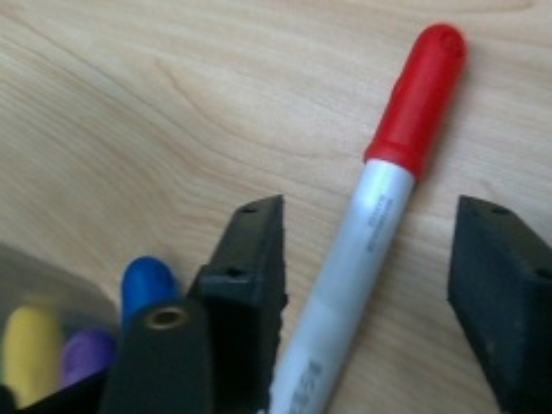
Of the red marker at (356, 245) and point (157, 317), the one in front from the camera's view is point (157, 317).
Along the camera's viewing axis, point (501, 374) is 76 millimetres out.
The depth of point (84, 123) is 205 millimetres.
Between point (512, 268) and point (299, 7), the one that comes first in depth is point (512, 268).
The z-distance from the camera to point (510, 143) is 132 millimetres.
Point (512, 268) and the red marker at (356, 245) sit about 56 millimetres from each other.
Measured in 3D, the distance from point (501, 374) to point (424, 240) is 60 millimetres.
